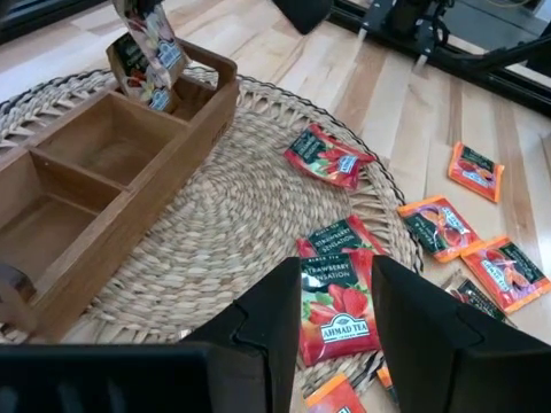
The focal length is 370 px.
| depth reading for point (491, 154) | 0.47 meters |
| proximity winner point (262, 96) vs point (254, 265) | point (254, 265) |
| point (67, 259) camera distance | 0.19 meters |
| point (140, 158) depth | 0.30 meters |
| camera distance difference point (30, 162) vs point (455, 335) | 0.18 meters |
